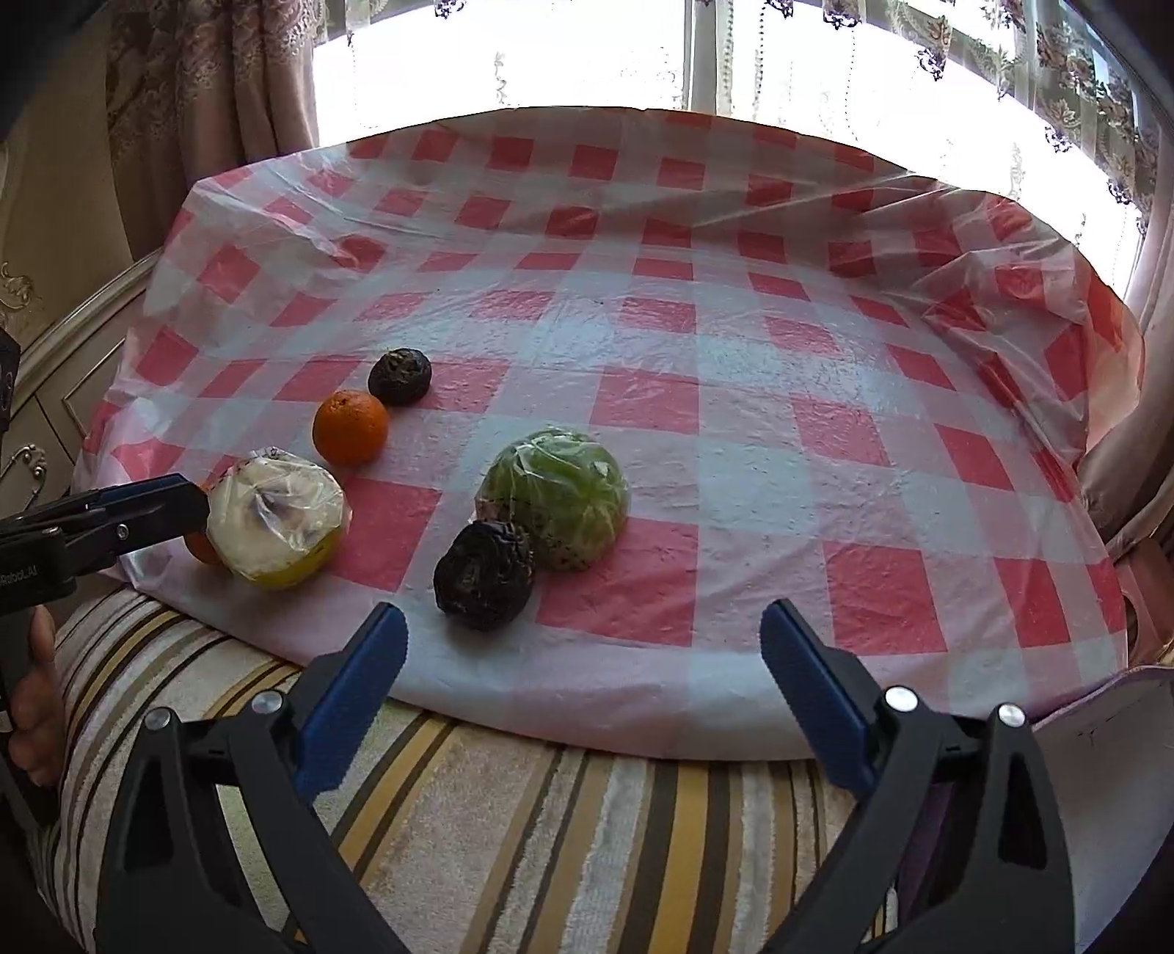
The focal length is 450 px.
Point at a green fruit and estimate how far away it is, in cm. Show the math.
Position in the image: (556, 481)
Edges: (502, 451), (614, 540)
Size in pixels = √((614 − 502)² + (540 − 451)²) = 143 px
Physical size ≈ 5.5 cm
Depth = focal length × physical size ÷ size in pixels = 450 × 5.5 ÷ 143 = 17.3 cm
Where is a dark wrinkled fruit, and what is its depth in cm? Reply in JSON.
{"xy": [483, 581], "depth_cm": 14.4}
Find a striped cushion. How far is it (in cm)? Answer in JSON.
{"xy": [486, 842], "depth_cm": 9.1}
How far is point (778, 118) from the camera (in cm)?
45.6
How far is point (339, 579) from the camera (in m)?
0.166
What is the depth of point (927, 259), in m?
0.341
